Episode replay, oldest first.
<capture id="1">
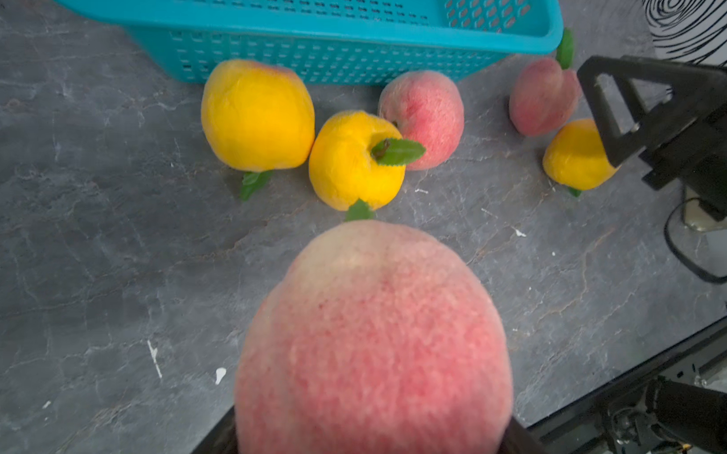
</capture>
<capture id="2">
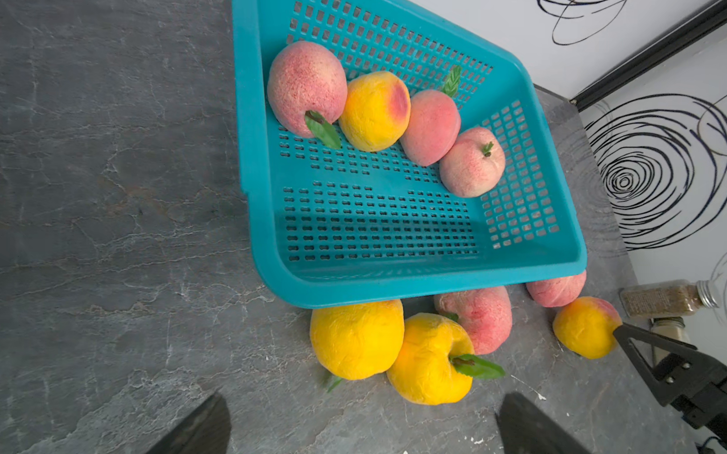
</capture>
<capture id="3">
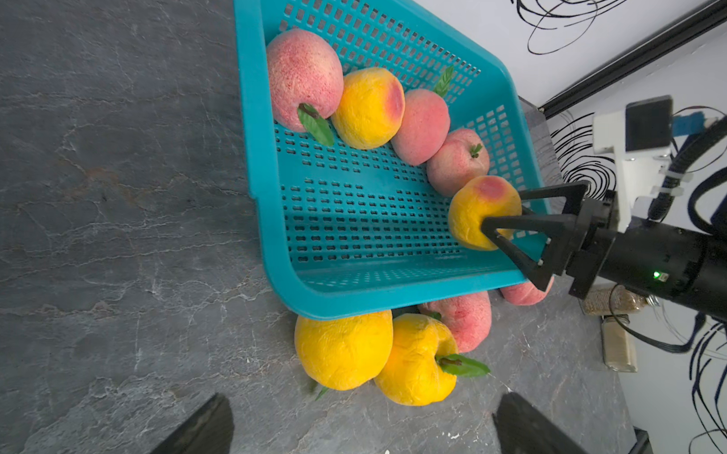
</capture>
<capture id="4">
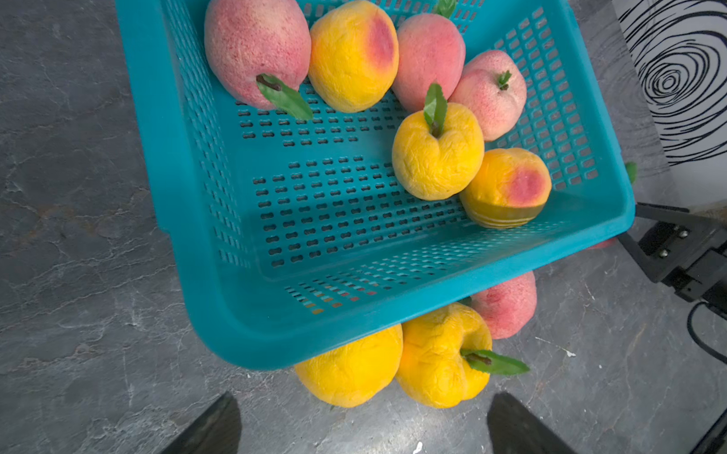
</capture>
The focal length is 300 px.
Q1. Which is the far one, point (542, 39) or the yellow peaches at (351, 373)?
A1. Point (542, 39) sits farther back.

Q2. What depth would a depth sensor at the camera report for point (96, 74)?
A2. Close to 21.3cm.

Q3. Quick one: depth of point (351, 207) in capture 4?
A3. It's roughly 26.6cm from the lens.

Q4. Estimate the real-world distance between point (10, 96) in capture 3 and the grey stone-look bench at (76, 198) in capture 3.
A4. Best guess: 6.8cm.

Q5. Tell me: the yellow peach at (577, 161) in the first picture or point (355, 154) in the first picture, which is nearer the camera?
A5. Point (355, 154) in the first picture is the nearer one.

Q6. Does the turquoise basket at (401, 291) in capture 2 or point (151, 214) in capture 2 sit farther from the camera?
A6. Point (151, 214) in capture 2 lies farther out.

